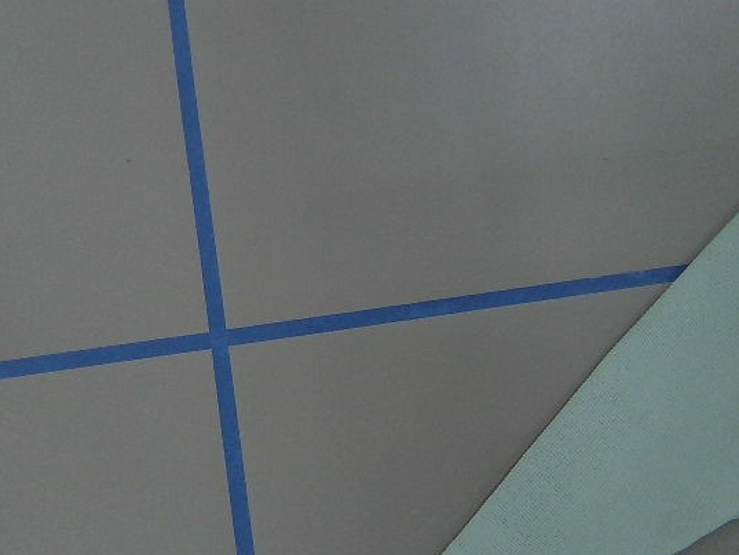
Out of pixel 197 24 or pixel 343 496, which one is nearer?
pixel 343 496

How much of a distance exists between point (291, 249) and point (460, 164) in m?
0.119

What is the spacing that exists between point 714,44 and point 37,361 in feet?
1.561

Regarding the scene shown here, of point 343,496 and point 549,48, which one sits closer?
point 343,496

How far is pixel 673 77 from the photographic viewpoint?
43.5 centimetres

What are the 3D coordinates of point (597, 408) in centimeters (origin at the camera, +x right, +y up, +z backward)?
(13.9, -8.0, -39.4)

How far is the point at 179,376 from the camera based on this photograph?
14.43 inches

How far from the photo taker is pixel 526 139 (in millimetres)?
415

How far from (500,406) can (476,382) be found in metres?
0.021

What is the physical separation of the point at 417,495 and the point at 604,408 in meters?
0.126

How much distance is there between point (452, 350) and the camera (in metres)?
0.390

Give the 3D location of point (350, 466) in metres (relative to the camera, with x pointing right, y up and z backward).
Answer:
(-0.011, -0.111, -0.372)

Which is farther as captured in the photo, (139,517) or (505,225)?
(505,225)

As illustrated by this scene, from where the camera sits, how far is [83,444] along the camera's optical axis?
1.163 ft

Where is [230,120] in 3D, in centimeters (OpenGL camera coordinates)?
(-8.5, 9.6, -39.1)

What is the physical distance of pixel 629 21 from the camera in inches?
17.17

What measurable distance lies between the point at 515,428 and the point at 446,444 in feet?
0.143

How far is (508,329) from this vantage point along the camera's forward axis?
15.59 inches

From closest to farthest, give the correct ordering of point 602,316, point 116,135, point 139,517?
point 139,517, point 116,135, point 602,316

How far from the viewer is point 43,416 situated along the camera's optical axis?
0.354 meters

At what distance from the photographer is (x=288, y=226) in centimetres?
38.7

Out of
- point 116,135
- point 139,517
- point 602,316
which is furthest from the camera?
point 602,316

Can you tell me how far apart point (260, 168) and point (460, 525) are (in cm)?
24.4
